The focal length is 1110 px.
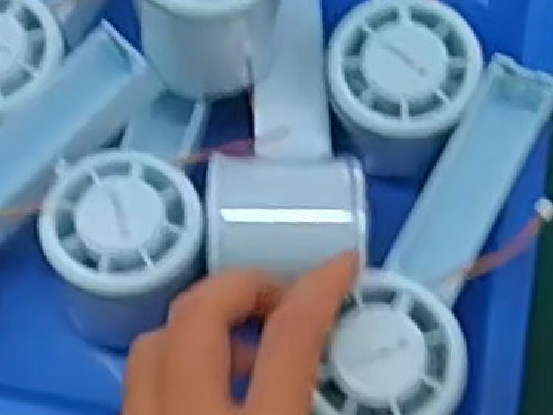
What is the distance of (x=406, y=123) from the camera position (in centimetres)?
41.2

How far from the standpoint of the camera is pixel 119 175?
40.2cm

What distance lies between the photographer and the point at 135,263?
1.271 ft

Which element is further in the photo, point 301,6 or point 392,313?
point 301,6

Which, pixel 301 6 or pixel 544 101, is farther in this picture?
pixel 301 6

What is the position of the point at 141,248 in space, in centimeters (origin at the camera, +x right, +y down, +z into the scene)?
(-4.7, 1.4, 38.5)

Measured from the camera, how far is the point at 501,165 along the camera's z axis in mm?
409

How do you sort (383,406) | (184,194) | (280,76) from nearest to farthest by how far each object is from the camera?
(383,406) → (184,194) → (280,76)

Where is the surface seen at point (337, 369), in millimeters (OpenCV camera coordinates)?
(20, 53, 367)

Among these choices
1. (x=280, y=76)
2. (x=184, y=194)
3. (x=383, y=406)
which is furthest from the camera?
(x=280, y=76)

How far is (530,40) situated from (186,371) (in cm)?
21.1

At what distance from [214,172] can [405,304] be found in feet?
0.28

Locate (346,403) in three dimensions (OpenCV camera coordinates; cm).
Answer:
(2.3, 6.5, 36.7)

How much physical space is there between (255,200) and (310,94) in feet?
0.21

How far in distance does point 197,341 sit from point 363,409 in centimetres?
6.0

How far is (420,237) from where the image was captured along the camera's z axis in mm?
401

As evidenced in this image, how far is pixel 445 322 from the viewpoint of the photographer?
372 millimetres

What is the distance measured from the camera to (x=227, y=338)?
354 mm

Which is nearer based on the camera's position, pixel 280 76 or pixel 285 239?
pixel 285 239

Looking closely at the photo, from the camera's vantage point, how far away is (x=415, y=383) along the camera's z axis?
0.36 metres

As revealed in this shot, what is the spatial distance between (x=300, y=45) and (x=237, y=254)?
10.9 centimetres

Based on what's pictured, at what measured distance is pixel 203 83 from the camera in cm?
43.1

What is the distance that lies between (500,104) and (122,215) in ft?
0.49
